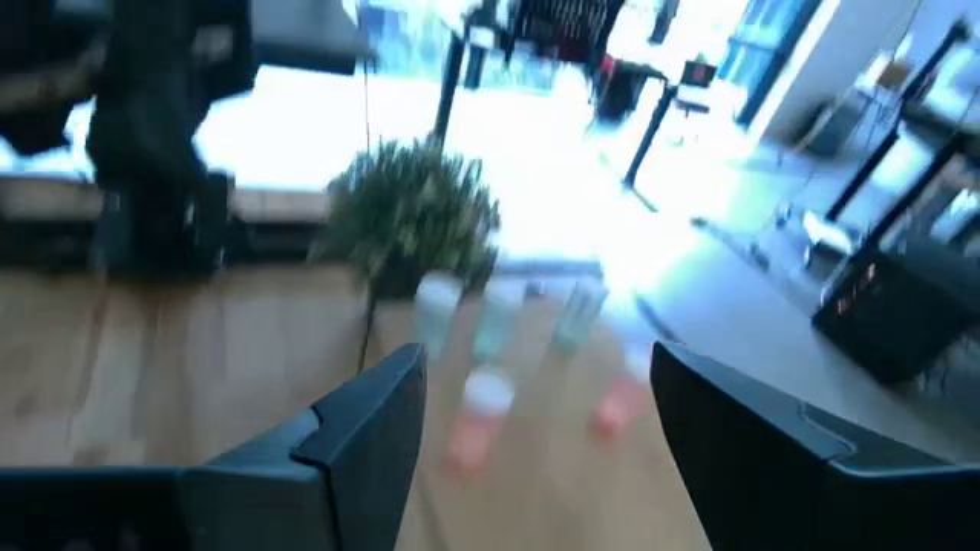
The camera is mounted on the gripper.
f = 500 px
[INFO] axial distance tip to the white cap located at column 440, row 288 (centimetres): 19.4
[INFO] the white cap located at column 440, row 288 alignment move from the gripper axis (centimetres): 4.8 to the left and 6.1 down
